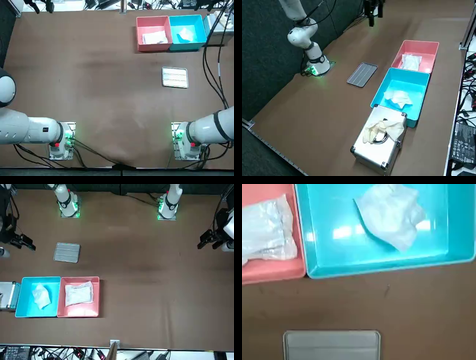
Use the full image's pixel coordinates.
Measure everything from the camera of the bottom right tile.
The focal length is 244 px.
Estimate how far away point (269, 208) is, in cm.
51.2
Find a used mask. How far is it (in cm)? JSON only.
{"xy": [389, 209], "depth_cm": 51.0}
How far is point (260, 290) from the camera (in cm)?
57.4
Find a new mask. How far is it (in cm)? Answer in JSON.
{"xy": [242, 234], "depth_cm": 52.0}
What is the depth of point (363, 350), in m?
0.604
